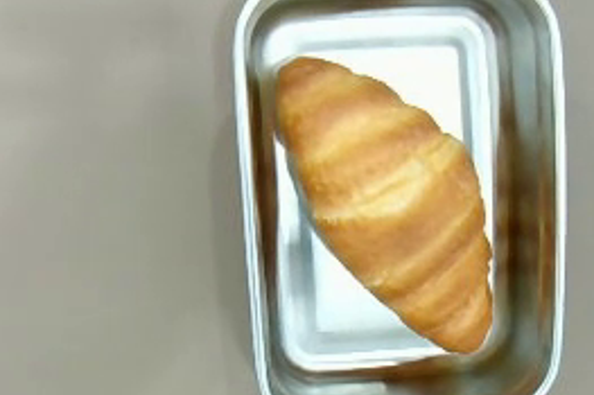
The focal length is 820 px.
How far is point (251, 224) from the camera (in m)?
0.34
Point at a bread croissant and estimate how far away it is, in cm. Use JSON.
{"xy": [391, 183], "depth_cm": 30.8}
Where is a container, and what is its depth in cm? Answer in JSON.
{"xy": [461, 37], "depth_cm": 33.4}
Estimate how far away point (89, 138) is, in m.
0.36
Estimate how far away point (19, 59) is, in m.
0.35
